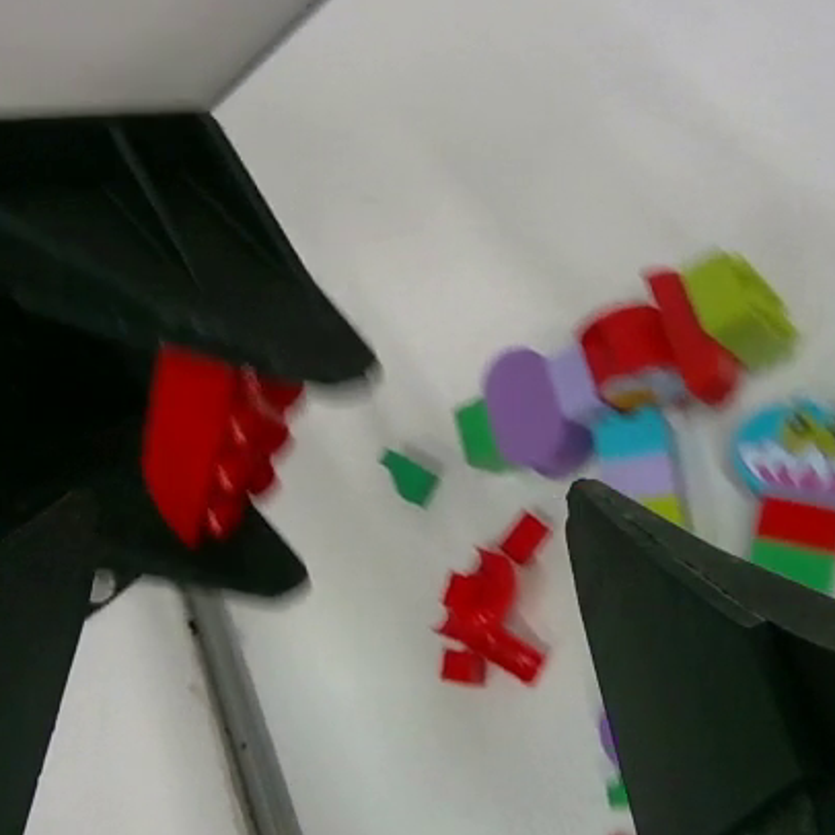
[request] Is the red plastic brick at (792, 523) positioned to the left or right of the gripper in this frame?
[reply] right
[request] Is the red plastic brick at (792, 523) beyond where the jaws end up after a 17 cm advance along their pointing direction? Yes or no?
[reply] no
